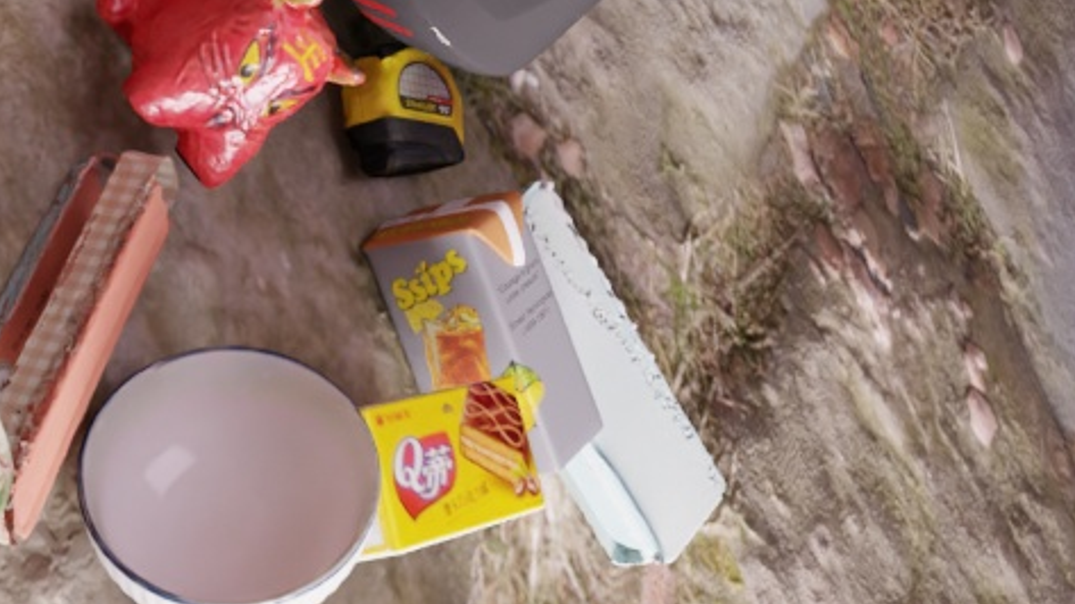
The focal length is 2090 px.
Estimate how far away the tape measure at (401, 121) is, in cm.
101.0
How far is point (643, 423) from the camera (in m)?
1.018
